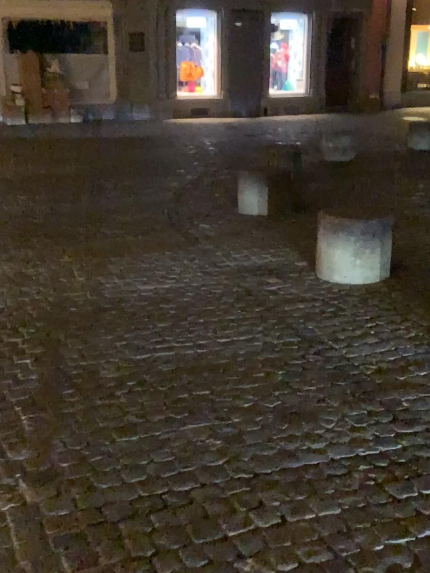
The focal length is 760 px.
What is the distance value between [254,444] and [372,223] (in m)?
2.52

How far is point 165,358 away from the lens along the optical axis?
359 cm

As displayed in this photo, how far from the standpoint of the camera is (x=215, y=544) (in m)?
2.22

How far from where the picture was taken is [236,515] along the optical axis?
237cm

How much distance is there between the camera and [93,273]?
4955 mm

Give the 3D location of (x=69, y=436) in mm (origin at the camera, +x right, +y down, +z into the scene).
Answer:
(-549, 567, 2839)

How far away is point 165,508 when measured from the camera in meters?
2.39

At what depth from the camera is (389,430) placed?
116 inches

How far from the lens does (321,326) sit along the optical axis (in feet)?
13.3

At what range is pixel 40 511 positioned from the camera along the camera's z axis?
93.3 inches

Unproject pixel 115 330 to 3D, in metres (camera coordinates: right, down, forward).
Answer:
(-0.52, 0.23, 3.94)

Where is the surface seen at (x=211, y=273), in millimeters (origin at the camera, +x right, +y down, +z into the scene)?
(-22, -87, 4991)

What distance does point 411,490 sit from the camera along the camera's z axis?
253cm
